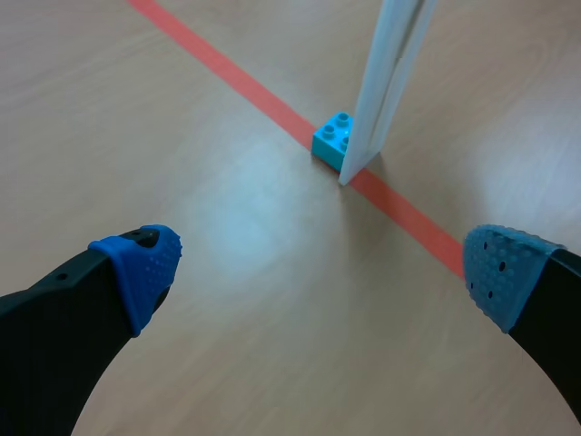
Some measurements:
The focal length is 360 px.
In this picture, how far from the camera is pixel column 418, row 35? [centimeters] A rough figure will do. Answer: about 18 cm
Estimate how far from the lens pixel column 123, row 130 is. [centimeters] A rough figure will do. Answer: about 26 cm
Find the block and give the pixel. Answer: column 333, row 138
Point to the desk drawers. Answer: not in frame
